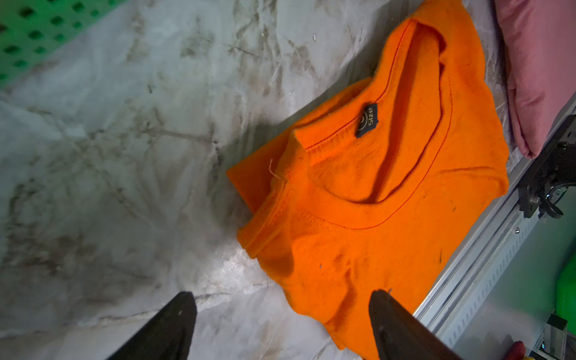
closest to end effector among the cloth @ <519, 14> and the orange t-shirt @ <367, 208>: the orange t-shirt
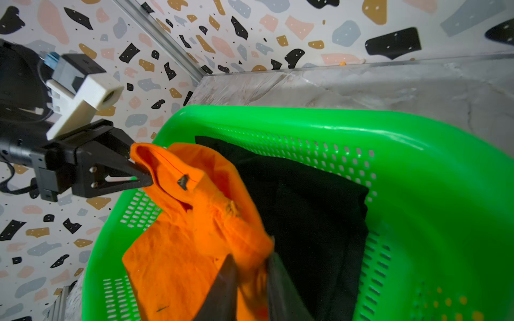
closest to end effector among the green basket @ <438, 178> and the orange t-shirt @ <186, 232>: the green basket
